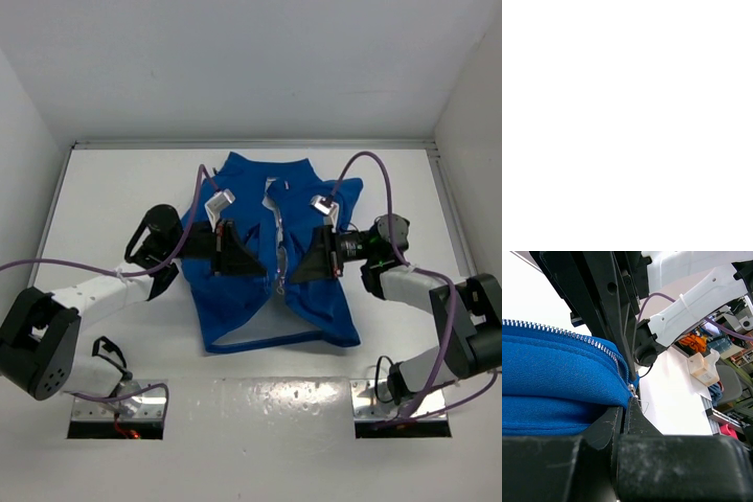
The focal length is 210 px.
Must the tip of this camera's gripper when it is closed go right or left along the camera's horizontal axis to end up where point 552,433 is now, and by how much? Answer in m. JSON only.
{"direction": "left", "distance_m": 0.040}

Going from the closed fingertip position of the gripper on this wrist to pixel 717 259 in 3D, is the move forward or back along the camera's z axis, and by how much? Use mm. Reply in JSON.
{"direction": "forward", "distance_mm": 148}

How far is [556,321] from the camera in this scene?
507 mm

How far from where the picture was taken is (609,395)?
121 mm

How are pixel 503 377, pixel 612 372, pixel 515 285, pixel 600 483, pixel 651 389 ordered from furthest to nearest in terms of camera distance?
pixel 651 389, pixel 515 285, pixel 612 372, pixel 503 377, pixel 600 483

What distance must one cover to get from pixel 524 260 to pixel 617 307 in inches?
20.44

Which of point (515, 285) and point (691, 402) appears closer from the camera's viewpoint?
point (515, 285)

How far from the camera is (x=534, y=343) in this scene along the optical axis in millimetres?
111

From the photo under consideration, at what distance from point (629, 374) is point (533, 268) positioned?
0.530 meters

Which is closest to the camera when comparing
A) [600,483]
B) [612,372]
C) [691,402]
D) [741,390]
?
[600,483]

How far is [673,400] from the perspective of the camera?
2.269 feet

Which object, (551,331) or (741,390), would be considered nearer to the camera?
(551,331)

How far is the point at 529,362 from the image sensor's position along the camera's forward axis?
0.357 feet

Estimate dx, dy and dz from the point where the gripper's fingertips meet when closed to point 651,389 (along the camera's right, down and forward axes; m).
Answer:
(0.076, 0.023, 0.486)

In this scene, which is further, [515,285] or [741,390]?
[741,390]

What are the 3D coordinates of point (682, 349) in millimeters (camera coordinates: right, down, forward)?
(266, -131, 986)

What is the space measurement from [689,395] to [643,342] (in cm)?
42.6

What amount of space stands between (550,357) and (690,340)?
94.9 cm

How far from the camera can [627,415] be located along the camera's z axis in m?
0.107

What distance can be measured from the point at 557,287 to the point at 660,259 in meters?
0.161

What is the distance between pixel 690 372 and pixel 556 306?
618 millimetres

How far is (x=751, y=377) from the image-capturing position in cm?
521.3

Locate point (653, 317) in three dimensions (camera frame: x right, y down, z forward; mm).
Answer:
(56, -127, 440)

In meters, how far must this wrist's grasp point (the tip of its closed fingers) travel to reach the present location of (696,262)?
0.255

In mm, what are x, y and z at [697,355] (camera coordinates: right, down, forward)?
(321, -97, 920)

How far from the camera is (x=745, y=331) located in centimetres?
81.4

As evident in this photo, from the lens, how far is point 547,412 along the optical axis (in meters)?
0.113
